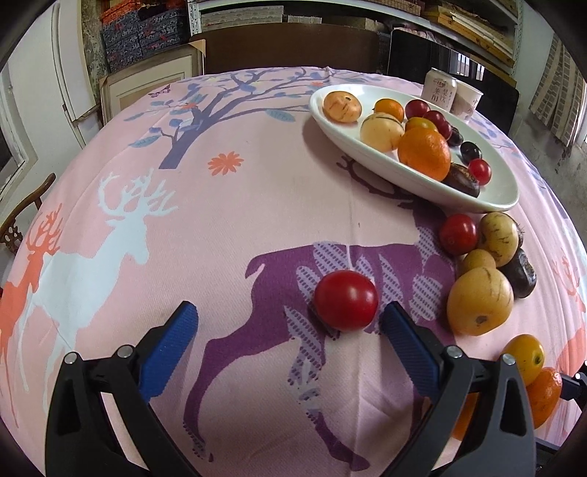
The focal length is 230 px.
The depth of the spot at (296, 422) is 3.2 inches.
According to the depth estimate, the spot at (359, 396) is 3.4 inches from the camera.
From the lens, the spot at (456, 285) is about 3.9 inches away.
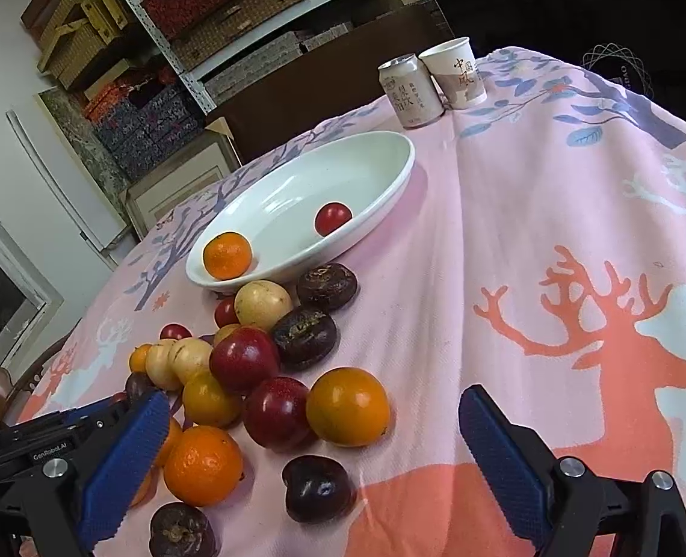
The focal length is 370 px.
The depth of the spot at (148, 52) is 54.9 inches.
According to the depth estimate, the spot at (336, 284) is 9.6 inches from the camera.
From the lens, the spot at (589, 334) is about 5.6 inches away.
